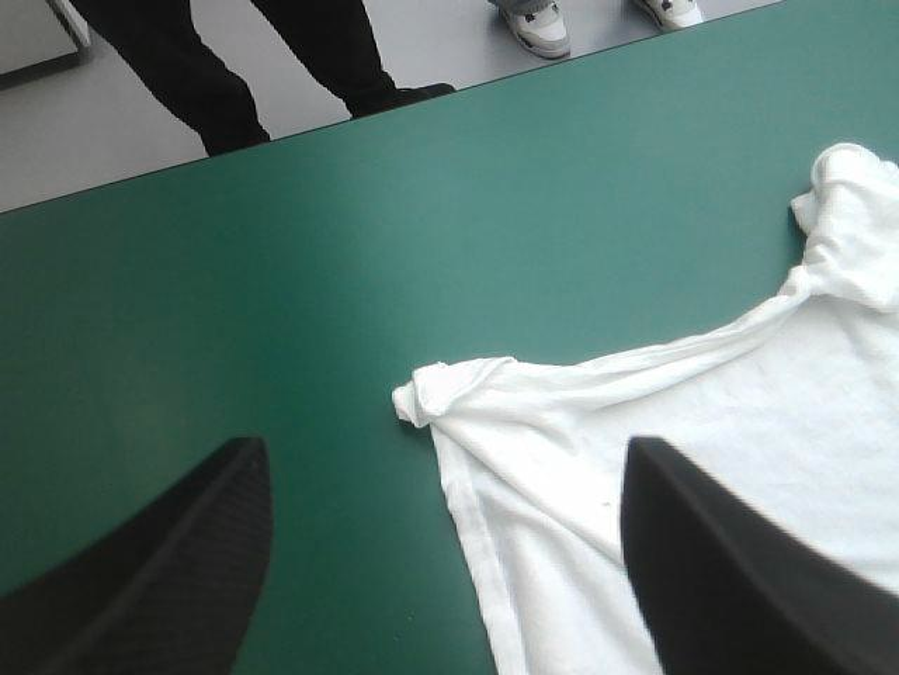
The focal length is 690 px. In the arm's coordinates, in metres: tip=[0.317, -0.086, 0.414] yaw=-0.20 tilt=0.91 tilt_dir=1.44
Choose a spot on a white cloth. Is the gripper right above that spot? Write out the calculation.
White cloth: at (778, 401)
Where the gripper would land: (505, 657)
Offset right in the picture ≈ 0.189 m
Offset up in the picture ≈ 0.144 m
Picture right, in the arm's axes = (cos(yaw), sin(yaw)) = (cos(-0.20), sin(-0.20)) = (0.980, -0.199)
Picture up, in the arm's axes = (-sin(yaw), cos(yaw)) = (0.199, 0.980)
Move = offset right * picture right + offset up * picture up = 0.189 * (0.980, -0.199) + 0.144 * (0.199, 0.980) = (0.214, 0.104) m
New position = tip + move = (0.317, -0.086) + (0.214, 0.104) = (0.531, 0.018) m
Distance to move = sqrt(0.214^2 + 0.104^2) = 0.238 m
Lined up (within 0.02 m)? 0.238 >= 0.02, so no
